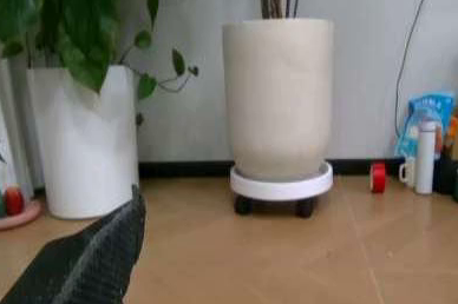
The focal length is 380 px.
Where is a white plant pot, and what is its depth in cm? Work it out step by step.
Position in the image: (277, 59)
Edges: (227, 100), (331, 100)
Apparent span = 331 - 227 = 104 px
Actual span ≈ 37.0 cm
Distance from the camera = focal length · actual span / apparent span = 380 · 37.0 / 104 = 135.2 cm
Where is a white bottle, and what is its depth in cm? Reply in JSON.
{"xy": [427, 130], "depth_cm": 150.8}
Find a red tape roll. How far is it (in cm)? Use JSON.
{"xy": [378, 169], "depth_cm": 158.9}
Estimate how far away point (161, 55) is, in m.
1.807
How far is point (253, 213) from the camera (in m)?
1.425
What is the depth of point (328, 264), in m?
1.066
